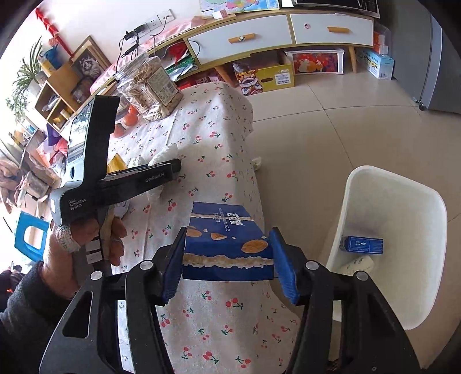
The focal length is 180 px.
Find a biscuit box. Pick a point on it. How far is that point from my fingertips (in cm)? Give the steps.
Where the fingertips would meet: at (232, 236), depth ≈ 12.9 cm
Biscuit box: at (226, 247), depth ≈ 10.0 cm
Ahead = object depth - fingertip depth = 10.0 - 12.9 = -2.9 cm
Right of the fingertips ≈ -0.3 cm
Down from the fingertips ≈ -0.2 cm
Total distance = √(ahead² + right² + down²) = √((-2.9)² + (-0.3)² + (-0.2)²) = 2.9 cm
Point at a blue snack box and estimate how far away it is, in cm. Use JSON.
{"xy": [357, 244], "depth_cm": 32.7}
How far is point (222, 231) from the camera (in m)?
0.118
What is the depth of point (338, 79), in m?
0.686
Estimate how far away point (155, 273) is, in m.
0.071
